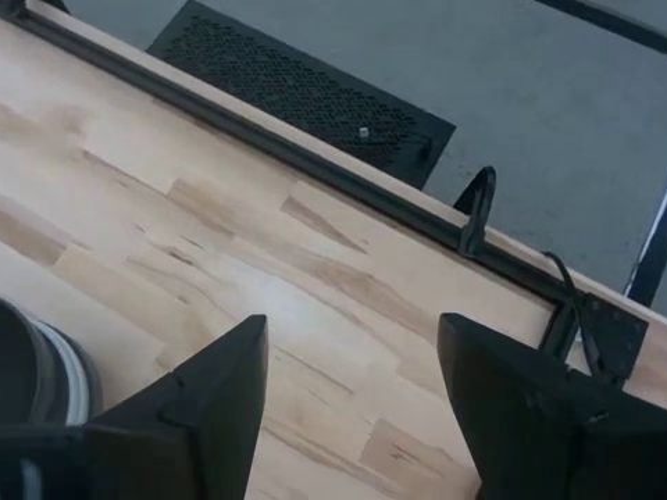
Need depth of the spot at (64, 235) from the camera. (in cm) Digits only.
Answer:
46.5
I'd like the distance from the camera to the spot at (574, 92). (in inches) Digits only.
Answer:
61.0
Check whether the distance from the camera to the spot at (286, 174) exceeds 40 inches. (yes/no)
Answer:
No
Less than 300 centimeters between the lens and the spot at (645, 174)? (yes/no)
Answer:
Yes
